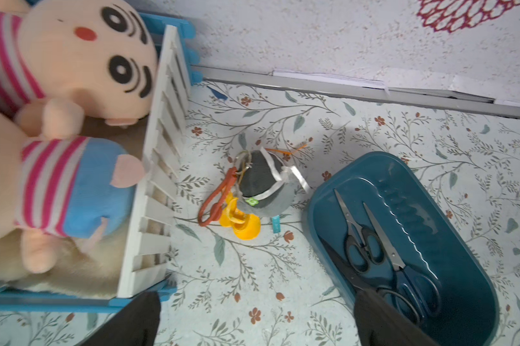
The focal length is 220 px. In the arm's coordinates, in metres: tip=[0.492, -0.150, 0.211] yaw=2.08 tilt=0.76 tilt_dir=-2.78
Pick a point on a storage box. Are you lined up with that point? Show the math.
Storage box: pixel (467, 299)
Going straight down, the gripper lands at: (243, 265)
Gap right in the image ≈ 0.285 m
Gap up in the image ≈ -0.041 m
Image right, in the arm's axes = (cos(yaw), sin(yaw)) = (cos(2.08), sin(2.08)) = (-0.487, 0.873)
Image up, in the arm's axes = (-sin(yaw), cos(yaw)) = (-0.873, -0.487)
Move = gap right * image right + gap up * image up = 0.285 * (-0.487, 0.873) + (-0.041) * (-0.873, -0.487) = (-0.103, 0.269) m
Target = tip + move = (0.492, -0.150) + (-0.103, 0.269) = (0.389, 0.119) m
Length of the move = sqrt((-0.103)^2 + 0.269^2) = 0.288 m
Lined up (within 0.02 m)? 0.288 >= 0.02, so no
